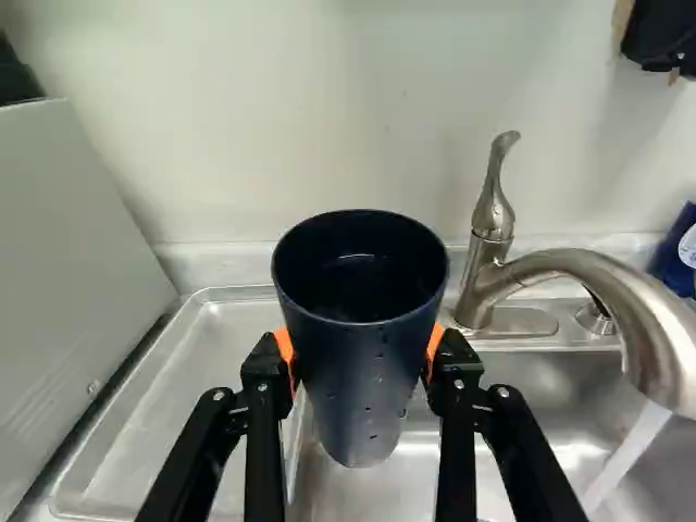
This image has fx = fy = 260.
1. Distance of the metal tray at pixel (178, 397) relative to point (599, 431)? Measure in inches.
25.0 inches
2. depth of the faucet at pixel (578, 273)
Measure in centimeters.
19.3 centimeters
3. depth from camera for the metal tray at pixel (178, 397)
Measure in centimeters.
33.0 centimeters
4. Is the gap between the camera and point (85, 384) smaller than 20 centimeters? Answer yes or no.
No
